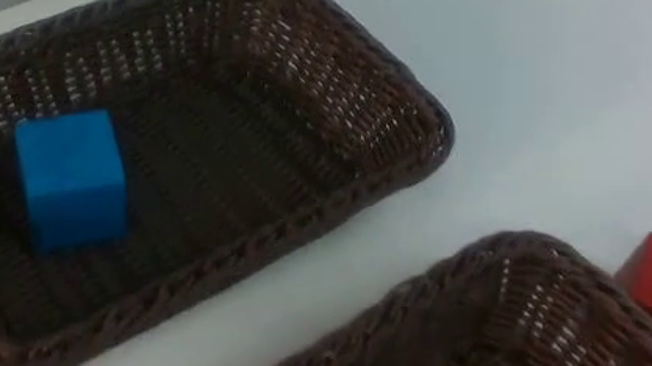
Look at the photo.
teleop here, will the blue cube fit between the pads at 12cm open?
Yep
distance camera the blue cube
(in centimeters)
Its depth is about 47cm.
